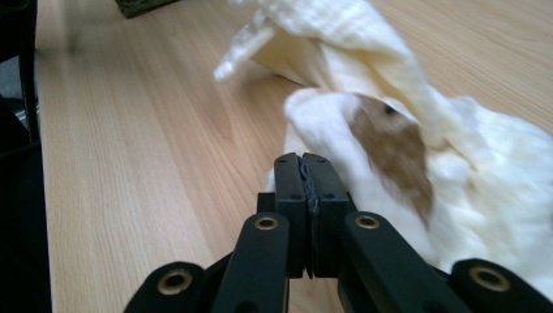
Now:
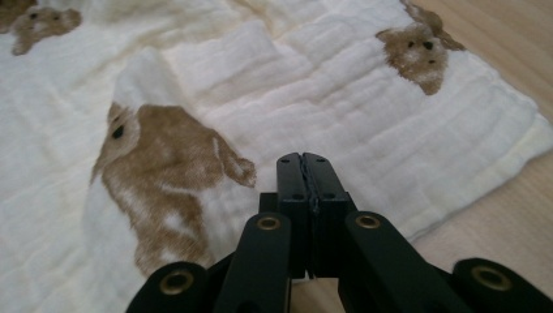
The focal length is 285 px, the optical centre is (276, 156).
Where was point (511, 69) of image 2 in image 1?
out of view
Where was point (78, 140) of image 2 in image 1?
hidden
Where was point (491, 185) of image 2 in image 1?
out of view
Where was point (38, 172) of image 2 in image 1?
hidden
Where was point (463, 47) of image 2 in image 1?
out of view
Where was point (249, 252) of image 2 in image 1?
on the gripper
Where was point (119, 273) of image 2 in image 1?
hidden
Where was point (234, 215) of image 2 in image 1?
hidden
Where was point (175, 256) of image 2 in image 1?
hidden
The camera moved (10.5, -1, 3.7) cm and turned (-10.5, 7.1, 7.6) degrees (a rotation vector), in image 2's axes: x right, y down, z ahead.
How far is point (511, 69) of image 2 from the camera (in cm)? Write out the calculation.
Same point in image 1: out of view, so can't triangulate
Depth ≈ 13.0 cm
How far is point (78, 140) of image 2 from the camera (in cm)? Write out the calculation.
Same point in image 1: hidden, so can't triangulate
Depth ≈ 12.8 cm
